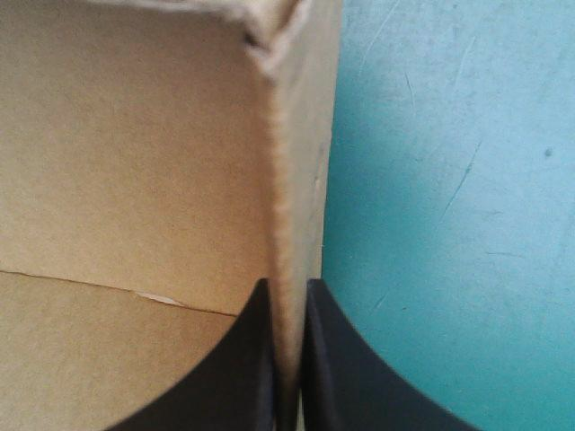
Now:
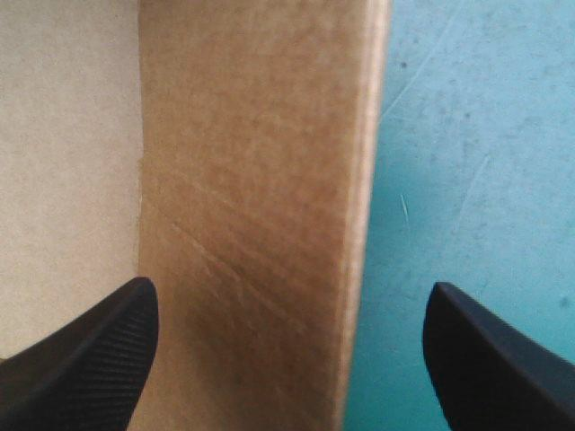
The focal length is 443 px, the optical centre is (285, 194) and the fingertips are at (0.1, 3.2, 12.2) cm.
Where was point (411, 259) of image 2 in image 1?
[417, 127]
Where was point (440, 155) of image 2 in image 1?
[436, 39]
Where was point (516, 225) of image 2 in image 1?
[500, 91]
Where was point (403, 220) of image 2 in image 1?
[409, 95]
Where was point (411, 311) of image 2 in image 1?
[418, 171]
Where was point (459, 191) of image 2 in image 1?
[453, 67]
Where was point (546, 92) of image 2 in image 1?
out of view
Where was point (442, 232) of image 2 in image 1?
[441, 102]
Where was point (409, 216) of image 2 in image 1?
[413, 91]
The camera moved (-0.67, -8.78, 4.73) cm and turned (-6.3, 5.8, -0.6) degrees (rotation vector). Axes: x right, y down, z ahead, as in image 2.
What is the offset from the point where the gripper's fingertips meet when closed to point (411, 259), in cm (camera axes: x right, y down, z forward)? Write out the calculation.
Match in image 1: (417, 127)
Lens distortion: small
Corrected for the turn = (417, 127) rotated by (6.3, -5.8, 0.6) degrees = (373, 80)
Parallax in y = 80 - 259 = -179 px
Pixels from centre = 80 - 194 = -114 px
Depth = (focal length * move down - pixels from centre * move ahead) / parallax = (443 * (-8.78) - (-114) * 4.73) / (-179) = (-3889.54 - (-539.22)) / (-179) = -3350.32 / (-179) = 18.7 cm
Right of the camera = (x - centre x) * depth / focal length = (411 - 285) * 18.7 / 443 = 5.3 cm
Down from the camera = (y - centre y) * depth / focal length = (259 - 194) * 18.7 / 443 = 2.7 cm
Offset = (right, down, depth) - fingertips = (5.3, 2.7, 18.7) - (0.1, 3.2, 12.2) = (5.2, -0.5, 6.5) cm
Between the fingers? no
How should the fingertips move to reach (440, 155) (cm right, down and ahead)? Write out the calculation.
Match in image 1: (436, 39)
Lens distortion: small
Corrected for the turn = (436, 39) rotated by (6.3, -5.8, 0.6) degrees = (395, -11)
Parallax in y = -11 - 155 = -166 px
Pixels from centre = -11 - 194 = -205 px
Depth = (focal length * move down - pixels from centre * move ahead) / parallax = (443 * (-8.78) - (-205) * 4.73) / (-166) = (-3889.54 - (-969.65)) / (-166) = -2919.89 / (-166) = 17.6 cm
Right of the camera = (x - centre x) * depth / focal length = (440 - 285) * 17.6 / 443 = 6.2 cm
Down from the camera = (y - centre y) * depth / focal length = (155 - 194) * 17.6 / 443 = -1.5 cm
Offset = (right, down, depth) - fingertips = (6.2, -1.5, 17.6) - (0.1, 3.2, 12.2) = (6.1, -4.7, 5.4) cm
Between the fingers? no
